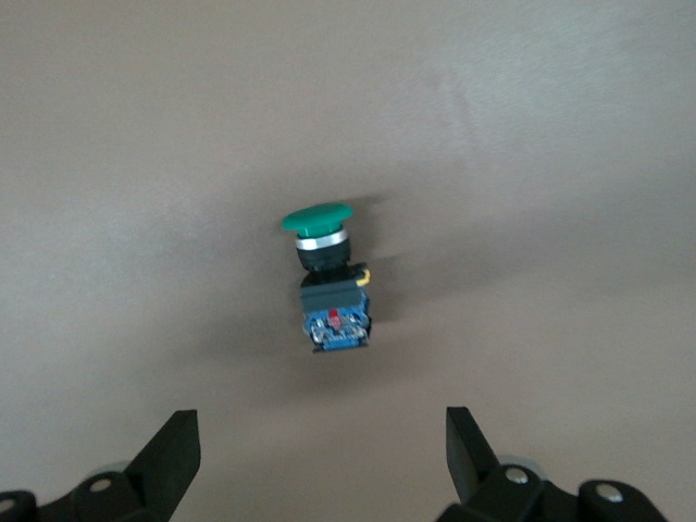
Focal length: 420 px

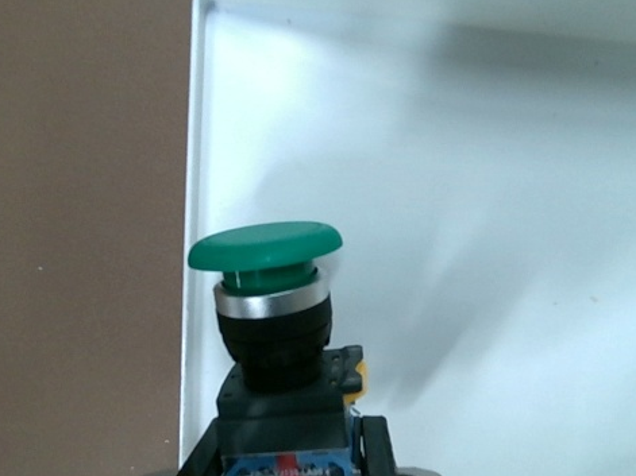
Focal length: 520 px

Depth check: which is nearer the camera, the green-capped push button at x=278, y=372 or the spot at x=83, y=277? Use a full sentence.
Out of the green-capped push button at x=278, y=372 and the spot at x=83, y=277, closest to the camera is the green-capped push button at x=278, y=372.

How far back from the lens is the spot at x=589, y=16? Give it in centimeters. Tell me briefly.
The spot at x=589, y=16 sits 20.0 cm from the camera.

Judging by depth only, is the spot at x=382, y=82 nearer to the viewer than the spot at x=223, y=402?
no

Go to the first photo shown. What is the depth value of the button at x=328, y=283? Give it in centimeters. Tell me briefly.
The scene depth at the button at x=328, y=283 is 22.4 cm.

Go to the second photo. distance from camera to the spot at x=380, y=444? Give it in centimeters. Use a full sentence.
The range from the camera to the spot at x=380, y=444 is 13.7 cm.

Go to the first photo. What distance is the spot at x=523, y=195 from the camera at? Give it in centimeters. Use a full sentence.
The spot at x=523, y=195 lies at roughly 23.0 cm from the camera.

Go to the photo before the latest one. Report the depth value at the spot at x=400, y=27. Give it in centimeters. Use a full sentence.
The distance from the camera to the spot at x=400, y=27 is 21.6 cm.

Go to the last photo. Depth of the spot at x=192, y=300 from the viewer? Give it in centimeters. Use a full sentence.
The range from the camera to the spot at x=192, y=300 is 24.1 cm.

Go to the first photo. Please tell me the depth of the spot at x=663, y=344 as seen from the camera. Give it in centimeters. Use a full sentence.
The z-distance from the camera to the spot at x=663, y=344 is 24.1 cm.

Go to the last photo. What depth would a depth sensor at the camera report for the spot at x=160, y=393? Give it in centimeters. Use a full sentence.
From the lens, the spot at x=160, y=393 is about 26.0 cm away.

